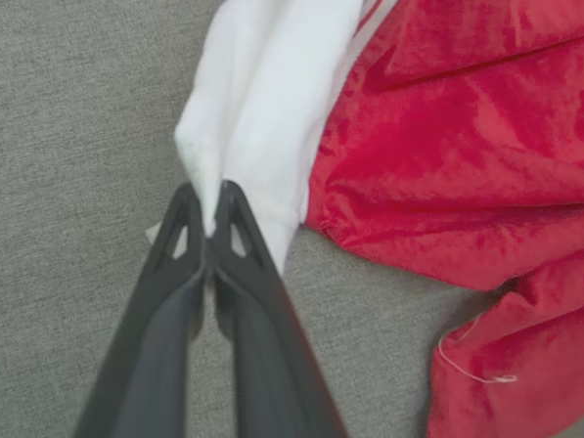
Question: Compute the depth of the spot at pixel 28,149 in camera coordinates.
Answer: Around 180 millimeters.

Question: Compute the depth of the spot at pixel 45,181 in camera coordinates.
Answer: Around 181 millimeters.

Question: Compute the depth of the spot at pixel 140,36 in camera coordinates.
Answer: Around 200 millimeters.

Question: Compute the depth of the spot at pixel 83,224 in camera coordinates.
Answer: Around 185 millimeters.

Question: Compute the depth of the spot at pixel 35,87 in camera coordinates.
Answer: Around 184 millimeters.

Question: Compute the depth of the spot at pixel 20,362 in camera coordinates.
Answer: Around 174 millimeters.

